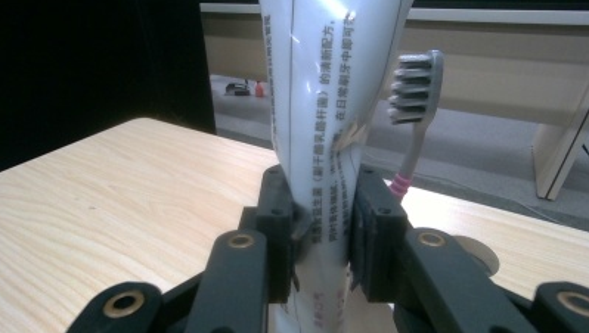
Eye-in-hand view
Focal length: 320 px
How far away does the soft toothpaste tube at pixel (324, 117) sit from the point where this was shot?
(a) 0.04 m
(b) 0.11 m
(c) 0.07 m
c
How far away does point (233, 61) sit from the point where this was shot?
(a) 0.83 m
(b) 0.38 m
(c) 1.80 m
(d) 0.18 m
c
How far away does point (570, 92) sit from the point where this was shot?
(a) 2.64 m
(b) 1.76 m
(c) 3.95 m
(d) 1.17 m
d
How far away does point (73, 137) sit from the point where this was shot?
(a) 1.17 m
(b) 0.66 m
a
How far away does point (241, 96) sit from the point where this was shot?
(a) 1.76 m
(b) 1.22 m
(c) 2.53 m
c
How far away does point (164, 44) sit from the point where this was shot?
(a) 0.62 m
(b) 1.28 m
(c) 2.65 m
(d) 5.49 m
b
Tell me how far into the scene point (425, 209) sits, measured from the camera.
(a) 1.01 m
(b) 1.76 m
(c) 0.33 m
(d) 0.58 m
c
